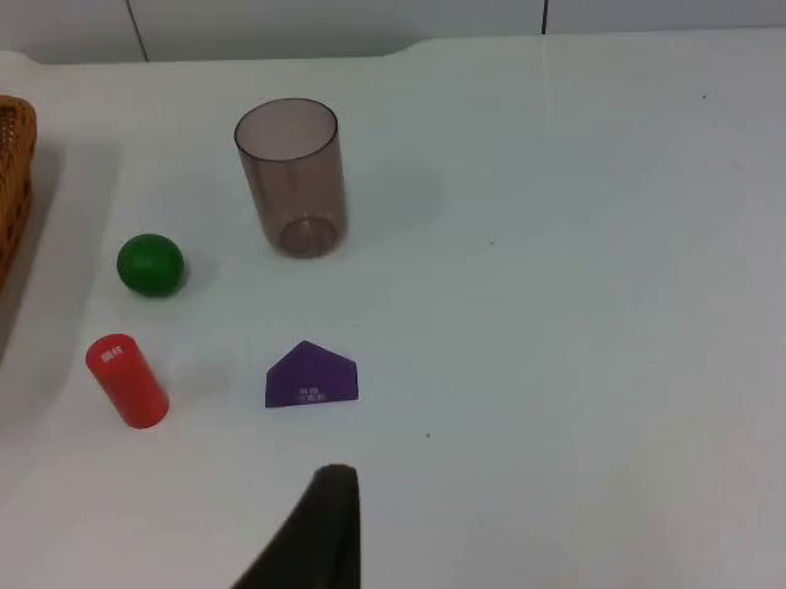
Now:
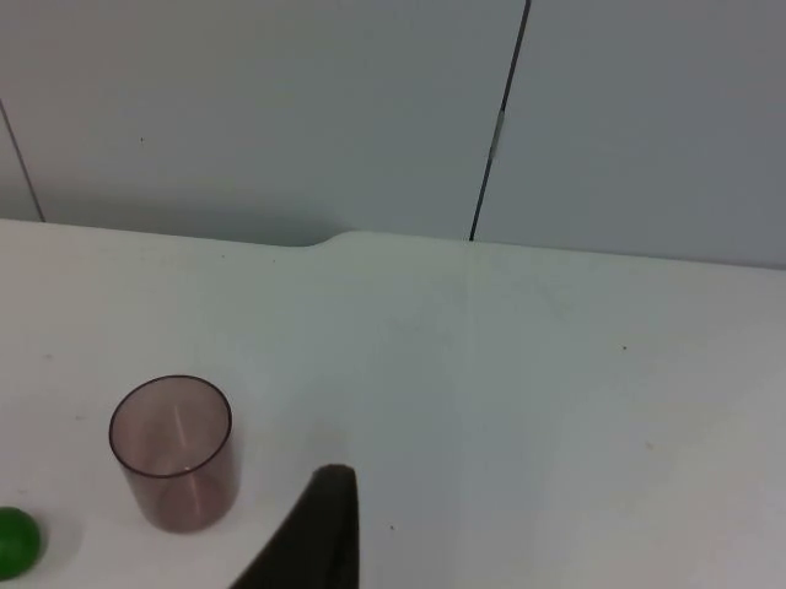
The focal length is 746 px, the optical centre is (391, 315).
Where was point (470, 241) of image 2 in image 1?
[542, 34]
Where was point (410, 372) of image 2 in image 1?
[495, 136]
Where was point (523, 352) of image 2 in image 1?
[604, 112]
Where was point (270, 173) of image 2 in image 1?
out of view
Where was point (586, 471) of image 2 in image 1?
[675, 191]
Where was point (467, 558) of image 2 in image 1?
[564, 261]
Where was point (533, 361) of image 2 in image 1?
[614, 117]
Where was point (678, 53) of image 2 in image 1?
out of view
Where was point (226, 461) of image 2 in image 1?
[335, 166]
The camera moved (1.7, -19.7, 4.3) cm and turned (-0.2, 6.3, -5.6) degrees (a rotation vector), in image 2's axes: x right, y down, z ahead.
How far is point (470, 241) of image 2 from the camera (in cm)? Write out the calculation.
Match in image 1: (542, 34)
Lens distortion: small
With the camera's turn undone = (542, 34) rotated by (0.2, -6.3, 5.6) degrees = (485, 48)
Shift in y = 48 − 241 = -193 px
Pixels from centre = 48 − 315 = -267 px
Depth = (focal length × move down − pixels from centre × move ahead) / shift = (746 × (-19.7) − (-267) × 4.3) / (-193) = (-14696.2 − (-1148.1)) / (-193) = -13548.1 / (-193) = 70.2 cm
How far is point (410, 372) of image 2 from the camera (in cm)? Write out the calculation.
Match in image 1: (495, 136)
Lens distortion: small
With the camera's turn undone = (495, 136) rotated by (0.2, -6.3, 5.6) degrees = (429, 142)
Shift in y = 142 − 372 = -230 px
Pixels from centre = 142 − 315 = -173 px
Depth = (focal length × move down − pixels from centre × move ahead) / shift = (746 × (-19.7) − (-173) × 4.3) / (-230) = (-14696.2 − (-743.9)) / (-230) = -13952.3 / (-230) = 60.7 cm
